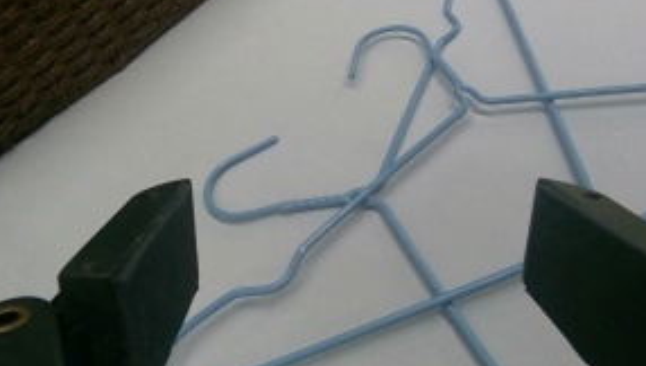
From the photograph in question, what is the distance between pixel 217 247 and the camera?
0.261 metres

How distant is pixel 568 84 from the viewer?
0.288 metres

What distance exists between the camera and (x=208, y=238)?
10.47 inches

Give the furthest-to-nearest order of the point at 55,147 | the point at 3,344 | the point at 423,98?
the point at 55,147 → the point at 423,98 → the point at 3,344

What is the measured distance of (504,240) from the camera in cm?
23.4

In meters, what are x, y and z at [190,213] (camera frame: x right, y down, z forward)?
(-0.026, 0.006, 0.095)

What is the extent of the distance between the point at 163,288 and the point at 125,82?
0.329m

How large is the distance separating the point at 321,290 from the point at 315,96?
139 millimetres

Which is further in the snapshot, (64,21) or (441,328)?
(64,21)

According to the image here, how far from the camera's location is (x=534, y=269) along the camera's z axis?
10.2cm

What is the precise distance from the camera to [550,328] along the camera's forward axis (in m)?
0.205

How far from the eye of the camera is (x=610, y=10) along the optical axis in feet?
1.047

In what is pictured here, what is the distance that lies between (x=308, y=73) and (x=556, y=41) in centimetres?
16.0

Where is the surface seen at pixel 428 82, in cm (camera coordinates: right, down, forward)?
(6.6, -6.3, 31.0)

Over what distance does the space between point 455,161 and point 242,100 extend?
5.82 inches

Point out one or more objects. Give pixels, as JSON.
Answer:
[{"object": "overlapping wires", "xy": [396, 227]}]

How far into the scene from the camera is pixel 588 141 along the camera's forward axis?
260 mm

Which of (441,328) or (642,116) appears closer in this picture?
(441,328)
